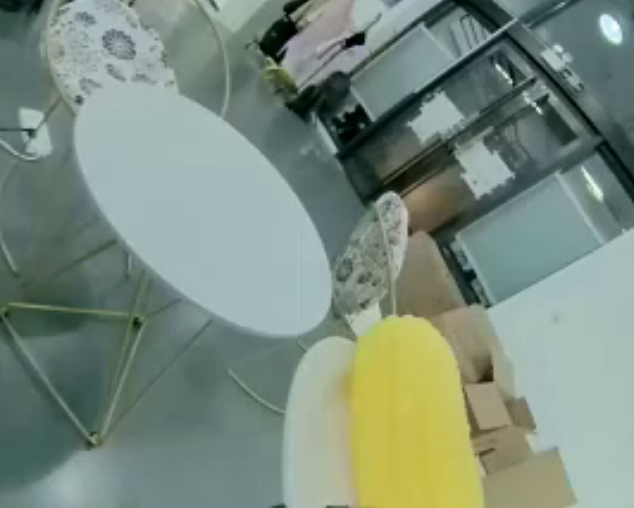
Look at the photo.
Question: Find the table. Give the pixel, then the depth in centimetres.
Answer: column 201, row 213, 48 cm

